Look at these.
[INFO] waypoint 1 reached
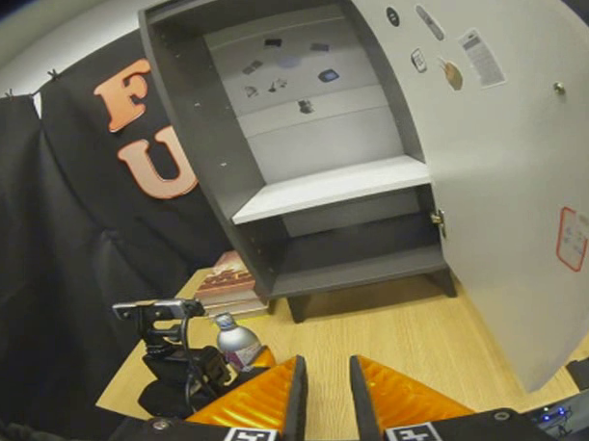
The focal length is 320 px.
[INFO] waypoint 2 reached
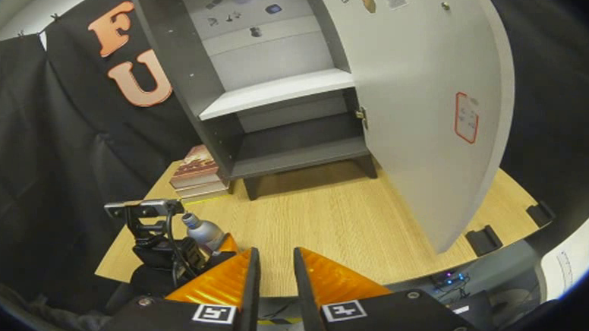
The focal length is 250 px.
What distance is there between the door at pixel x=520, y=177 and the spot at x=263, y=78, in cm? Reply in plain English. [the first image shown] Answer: A string stretched from the door at pixel x=520, y=177 to the spot at x=263, y=78 would measure 81.3 cm.
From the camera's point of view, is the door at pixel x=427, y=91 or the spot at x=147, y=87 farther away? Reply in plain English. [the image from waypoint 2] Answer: When the spot at x=147, y=87 and the door at pixel x=427, y=91 are compared by camera distance, the farther is the spot at x=147, y=87.
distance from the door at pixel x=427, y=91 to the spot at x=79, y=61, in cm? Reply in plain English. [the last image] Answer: Measured point to point, the door at pixel x=427, y=91 and the spot at x=79, y=61 are 134.4 cm apart.
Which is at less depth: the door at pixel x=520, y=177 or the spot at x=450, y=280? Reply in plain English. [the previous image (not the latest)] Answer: Of the door at pixel x=520, y=177 and the spot at x=450, y=280, nearest the camera position is the door at pixel x=520, y=177.
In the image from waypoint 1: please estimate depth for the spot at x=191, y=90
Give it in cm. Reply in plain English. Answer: The estimated depth of the spot at x=191, y=90 from the camera is 58.7 cm.
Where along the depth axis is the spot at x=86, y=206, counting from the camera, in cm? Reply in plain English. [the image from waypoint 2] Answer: The spot at x=86, y=206 sits 94.7 cm from the camera.
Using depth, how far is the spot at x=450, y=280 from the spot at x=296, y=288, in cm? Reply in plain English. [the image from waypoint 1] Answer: Between the spot at x=450, y=280 and the spot at x=296, y=288, the distance is 35.3 cm.
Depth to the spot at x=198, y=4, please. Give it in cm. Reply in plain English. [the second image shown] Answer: Looking through the camera, the spot at x=198, y=4 is about 65.0 cm away.
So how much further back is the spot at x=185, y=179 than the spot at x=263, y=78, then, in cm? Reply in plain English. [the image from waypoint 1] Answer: Depth-wise, the spot at x=185, y=179 exceeds the spot at x=263, y=78 by 22.5 cm.
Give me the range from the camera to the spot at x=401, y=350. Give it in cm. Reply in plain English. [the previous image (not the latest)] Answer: The scene depth at the spot at x=401, y=350 is 51.0 cm.
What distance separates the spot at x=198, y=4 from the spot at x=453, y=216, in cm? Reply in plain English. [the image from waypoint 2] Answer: The actual distance between the spot at x=198, y=4 and the spot at x=453, y=216 is close to 101.0 cm.
